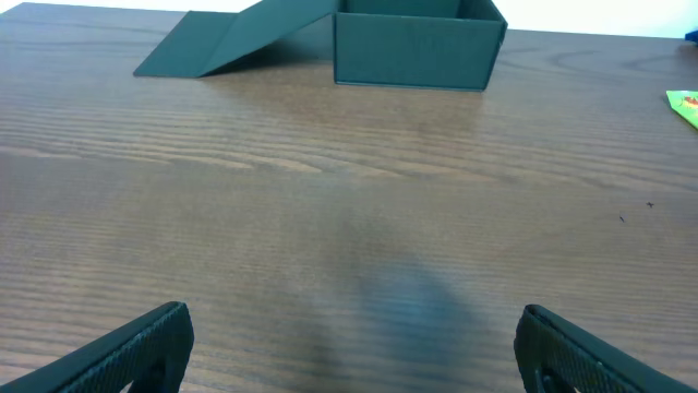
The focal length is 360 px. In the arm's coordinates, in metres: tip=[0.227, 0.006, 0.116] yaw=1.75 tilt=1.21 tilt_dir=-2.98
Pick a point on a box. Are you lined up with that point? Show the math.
Box: at (410, 43)
Where the gripper would land if lowered straight down: below the picture
Offset right in the picture ≈ 0.067 m
Offset up in the picture ≈ 0.347 m
Picture right, in the arm's axes = (cos(yaw), sin(yaw)) = (cos(1.75), sin(1.75)) = (-0.178, 0.984)
Picture up, in the arm's axes = (-sin(yaw), cos(yaw)) = (-0.984, -0.178)
Move = offset right × picture right + offset up × picture up = 0.067 × (-0.178, 0.984) + 0.347 × (-0.984, -0.178) = (-0.353, 0.004) m
Target = tip + move = (0.227, 0.006) + (-0.353, 0.004) = (-0.126, 0.010) m
Length of the move = √((-0.353)² + 0.004²) = 0.353 m
Lined up (within 0.02 m)? 0.353 ≥ 0.02, so no
